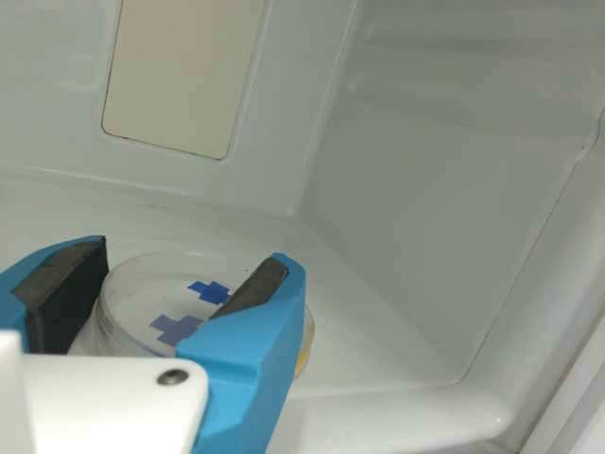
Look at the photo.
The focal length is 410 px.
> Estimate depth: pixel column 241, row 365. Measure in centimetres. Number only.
7
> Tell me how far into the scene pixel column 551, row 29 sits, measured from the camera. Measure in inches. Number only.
8
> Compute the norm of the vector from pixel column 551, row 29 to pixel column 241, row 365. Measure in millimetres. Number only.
217
